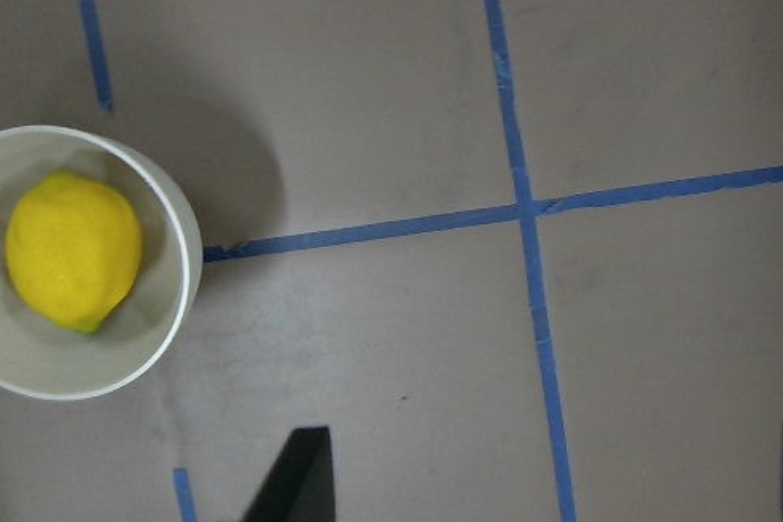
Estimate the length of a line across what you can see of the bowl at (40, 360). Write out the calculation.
Actual size ≈ 15.6 cm
Edges: (93, 136), (93, 395)
Size in the image = 395 - 136 = 259 px
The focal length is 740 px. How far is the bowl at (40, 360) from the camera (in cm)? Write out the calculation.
Distance from the camera = focal length × actual size / size in the image = 740 × 15.6 / 259 = 44.6 cm
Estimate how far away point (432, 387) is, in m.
0.473
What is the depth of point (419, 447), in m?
0.478
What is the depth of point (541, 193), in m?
0.457
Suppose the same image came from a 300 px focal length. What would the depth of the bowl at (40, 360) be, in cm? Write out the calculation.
Distance from the camera = focal length × actual size / size in the image = 300 × 15.6 / 259 = 18.1 cm
